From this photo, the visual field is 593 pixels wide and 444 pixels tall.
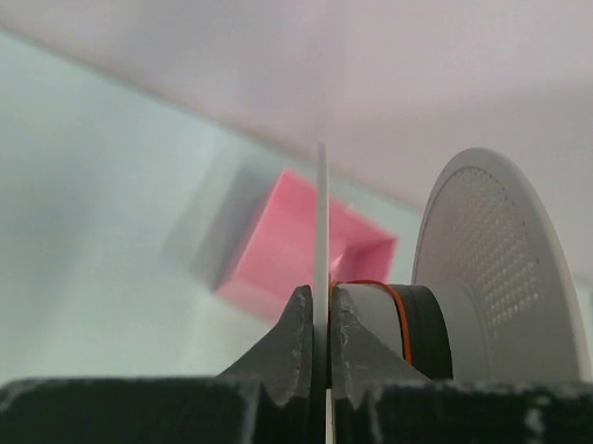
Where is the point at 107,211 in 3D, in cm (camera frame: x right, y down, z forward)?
(-19.7, -1.0, 49.4)

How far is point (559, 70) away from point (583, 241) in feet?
1.251

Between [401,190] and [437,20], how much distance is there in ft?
0.923

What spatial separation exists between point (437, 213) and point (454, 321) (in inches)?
2.48

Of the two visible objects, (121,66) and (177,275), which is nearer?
(177,275)

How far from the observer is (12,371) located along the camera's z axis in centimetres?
40.4

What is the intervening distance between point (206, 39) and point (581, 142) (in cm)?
44.2

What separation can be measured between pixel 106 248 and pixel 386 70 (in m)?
0.344

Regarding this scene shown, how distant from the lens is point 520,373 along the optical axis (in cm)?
13.0

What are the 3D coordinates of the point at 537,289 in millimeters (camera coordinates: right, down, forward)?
(68, 19, 124)

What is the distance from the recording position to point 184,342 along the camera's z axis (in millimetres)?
475

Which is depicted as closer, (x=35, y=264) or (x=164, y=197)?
(x=35, y=264)

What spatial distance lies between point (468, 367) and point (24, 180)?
463 millimetres

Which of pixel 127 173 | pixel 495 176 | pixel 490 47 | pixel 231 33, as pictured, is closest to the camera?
pixel 495 176

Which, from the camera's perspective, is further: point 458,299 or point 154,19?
point 154,19

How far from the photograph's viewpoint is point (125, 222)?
0.498 metres

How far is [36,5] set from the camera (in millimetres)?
495

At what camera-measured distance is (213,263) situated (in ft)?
1.715

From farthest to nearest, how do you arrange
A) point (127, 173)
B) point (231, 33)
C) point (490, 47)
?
point (127, 173), point (231, 33), point (490, 47)

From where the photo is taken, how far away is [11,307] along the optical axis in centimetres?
42.3

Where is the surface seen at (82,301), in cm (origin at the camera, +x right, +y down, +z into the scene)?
(-20.4, 7.7, 44.9)

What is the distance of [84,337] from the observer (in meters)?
0.438

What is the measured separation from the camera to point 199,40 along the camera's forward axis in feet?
1.627
